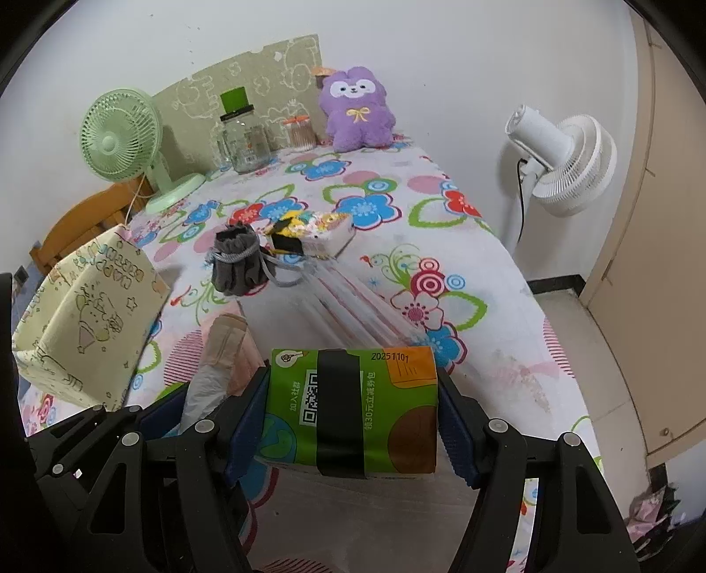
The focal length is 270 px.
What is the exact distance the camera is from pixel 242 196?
15.65 inches

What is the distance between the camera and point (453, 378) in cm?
15.0

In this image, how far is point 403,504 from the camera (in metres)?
0.106

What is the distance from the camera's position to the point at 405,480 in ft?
0.378

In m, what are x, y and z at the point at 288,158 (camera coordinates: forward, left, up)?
(0.501, 0.131, 0.299)

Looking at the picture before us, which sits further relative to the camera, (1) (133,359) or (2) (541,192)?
(2) (541,192)

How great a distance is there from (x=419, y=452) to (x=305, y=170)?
0.453 metres

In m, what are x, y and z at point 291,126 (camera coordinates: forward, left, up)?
(0.471, 0.125, 0.367)

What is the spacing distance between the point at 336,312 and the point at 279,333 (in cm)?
4.7

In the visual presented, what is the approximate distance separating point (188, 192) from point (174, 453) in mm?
613

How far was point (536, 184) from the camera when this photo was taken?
49.9cm

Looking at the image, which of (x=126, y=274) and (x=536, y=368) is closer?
(x=536, y=368)

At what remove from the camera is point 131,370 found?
181mm

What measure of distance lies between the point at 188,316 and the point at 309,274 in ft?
0.408

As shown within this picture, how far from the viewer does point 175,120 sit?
47.4cm

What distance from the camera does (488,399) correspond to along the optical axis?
13.6 centimetres

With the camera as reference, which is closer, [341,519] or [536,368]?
[341,519]

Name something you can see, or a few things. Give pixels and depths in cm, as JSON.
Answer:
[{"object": "green tissue pack", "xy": [353, 423], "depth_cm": 9.3}]
